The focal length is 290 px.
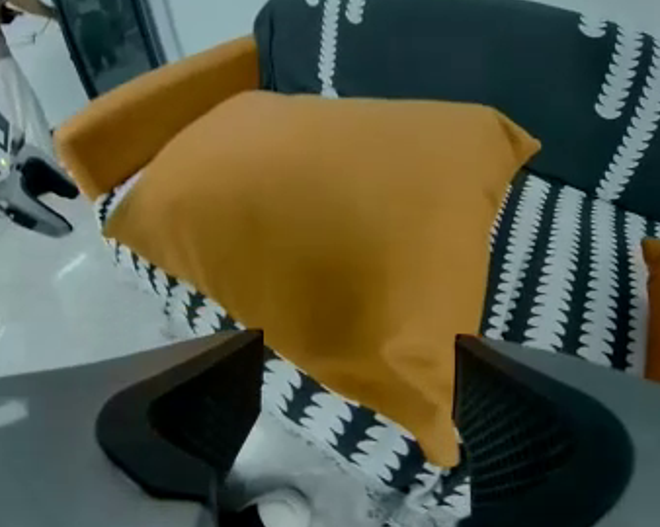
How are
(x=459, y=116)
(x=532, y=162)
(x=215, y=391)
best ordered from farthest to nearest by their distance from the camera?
(x=532, y=162) > (x=459, y=116) > (x=215, y=391)

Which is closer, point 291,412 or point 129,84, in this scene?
point 291,412

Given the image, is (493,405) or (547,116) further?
(547,116)

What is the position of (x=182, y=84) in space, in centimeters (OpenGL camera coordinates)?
(-33.7, 37.8, -54.7)

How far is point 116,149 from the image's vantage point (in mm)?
514

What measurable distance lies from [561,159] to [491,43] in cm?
24.9

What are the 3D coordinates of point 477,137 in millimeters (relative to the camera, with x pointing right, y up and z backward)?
(144, 120, -249)

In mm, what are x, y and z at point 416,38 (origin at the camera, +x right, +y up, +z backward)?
(162, 427, -446)

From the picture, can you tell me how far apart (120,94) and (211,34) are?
0.66 m

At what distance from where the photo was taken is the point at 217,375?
0.07 m

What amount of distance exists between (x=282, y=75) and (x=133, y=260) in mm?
577

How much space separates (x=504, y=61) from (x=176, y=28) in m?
1.34

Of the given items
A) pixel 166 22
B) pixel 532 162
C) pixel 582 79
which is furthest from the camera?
pixel 166 22

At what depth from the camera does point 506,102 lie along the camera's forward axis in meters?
0.42

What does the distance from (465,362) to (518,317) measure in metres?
0.30

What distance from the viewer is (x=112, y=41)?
3.085 ft

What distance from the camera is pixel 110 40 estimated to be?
928 mm

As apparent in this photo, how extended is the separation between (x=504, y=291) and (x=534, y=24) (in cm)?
44.6

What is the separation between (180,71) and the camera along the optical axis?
1.762 ft

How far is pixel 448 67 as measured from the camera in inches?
17.58

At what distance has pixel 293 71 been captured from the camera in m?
0.66

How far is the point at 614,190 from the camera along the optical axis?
1.275 feet

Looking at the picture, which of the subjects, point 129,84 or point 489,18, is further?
point 129,84
